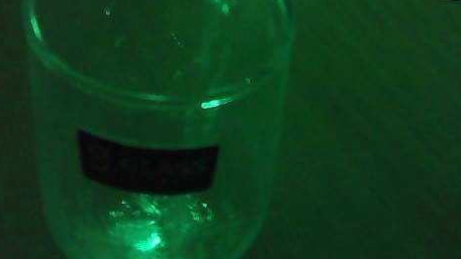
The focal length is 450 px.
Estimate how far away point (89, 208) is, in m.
0.112
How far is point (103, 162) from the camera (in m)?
0.093
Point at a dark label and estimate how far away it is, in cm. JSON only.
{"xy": [145, 162], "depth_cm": 9.1}
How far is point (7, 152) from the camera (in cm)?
31.3
